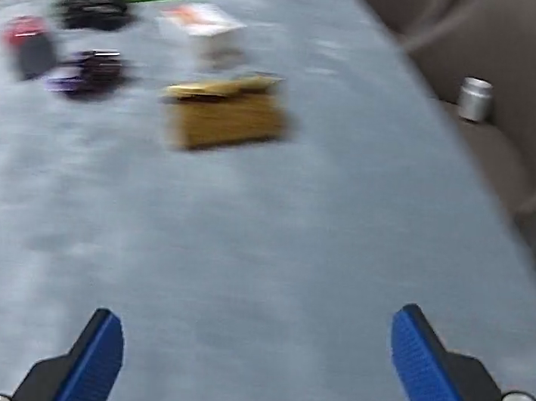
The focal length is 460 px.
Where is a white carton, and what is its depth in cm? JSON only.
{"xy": [212, 32], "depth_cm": 47.2}
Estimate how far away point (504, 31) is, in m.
0.791
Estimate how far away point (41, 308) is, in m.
0.293
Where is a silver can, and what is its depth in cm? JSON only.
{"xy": [475, 100], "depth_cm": 87.0}
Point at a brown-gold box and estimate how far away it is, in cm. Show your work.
Location: (227, 115)
Endpoints: (169, 119), (282, 104)
Span in the image = sqrt((282 - 169)^2 + (119 - 104)^2) = 114 px
Physical span ≈ 10.0 cm
Depth = focal length * physical span / span in the image = 460 * 10.0 / 114 = 40.4 cm
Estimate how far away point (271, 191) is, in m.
0.366
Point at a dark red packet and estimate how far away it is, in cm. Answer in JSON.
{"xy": [31, 47], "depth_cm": 49.2}
